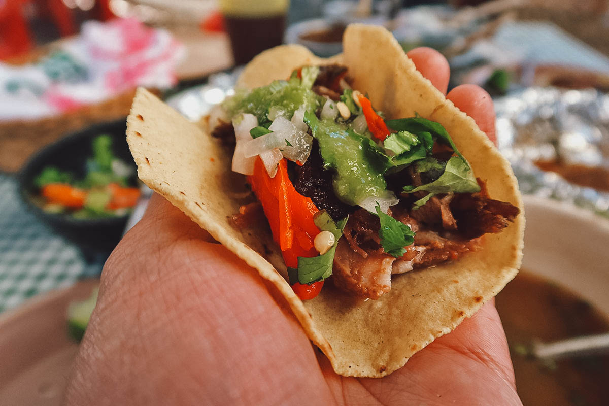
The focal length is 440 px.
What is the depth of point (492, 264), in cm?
12.7
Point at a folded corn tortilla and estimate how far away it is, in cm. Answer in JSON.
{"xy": [337, 310], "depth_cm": 12.6}
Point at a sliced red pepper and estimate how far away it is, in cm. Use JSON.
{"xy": [287, 219], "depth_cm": 11.5}
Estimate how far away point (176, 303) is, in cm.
9.5
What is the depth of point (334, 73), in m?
0.155
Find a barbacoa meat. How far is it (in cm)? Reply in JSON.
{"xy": [429, 244], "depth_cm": 12.7}
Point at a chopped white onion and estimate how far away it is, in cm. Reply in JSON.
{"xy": [241, 142], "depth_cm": 13.0}
